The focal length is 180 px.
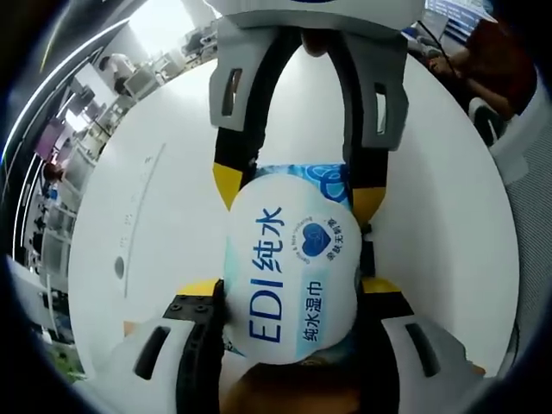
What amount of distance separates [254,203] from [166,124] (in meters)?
0.375

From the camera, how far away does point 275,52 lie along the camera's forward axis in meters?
0.070

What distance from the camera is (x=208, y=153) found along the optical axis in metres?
0.234

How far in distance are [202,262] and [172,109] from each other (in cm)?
40.3

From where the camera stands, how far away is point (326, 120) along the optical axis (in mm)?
212

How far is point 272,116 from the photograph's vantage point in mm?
237

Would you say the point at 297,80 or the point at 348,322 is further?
the point at 297,80

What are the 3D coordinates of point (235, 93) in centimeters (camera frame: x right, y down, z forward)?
(-2.6, -5.6, 8.3)

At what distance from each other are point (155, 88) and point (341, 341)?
9.952ft

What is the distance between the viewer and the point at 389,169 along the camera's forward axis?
165 millimetres

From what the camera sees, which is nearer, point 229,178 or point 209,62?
point 229,178

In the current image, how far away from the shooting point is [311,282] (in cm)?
7.9

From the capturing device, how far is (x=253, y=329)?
77 mm

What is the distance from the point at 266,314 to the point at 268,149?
0.579ft

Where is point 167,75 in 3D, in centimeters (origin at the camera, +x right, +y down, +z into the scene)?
(-266.0, -283.8, 280.9)

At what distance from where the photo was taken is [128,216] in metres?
0.231

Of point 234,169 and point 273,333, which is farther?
point 234,169

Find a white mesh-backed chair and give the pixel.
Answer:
[509,138]
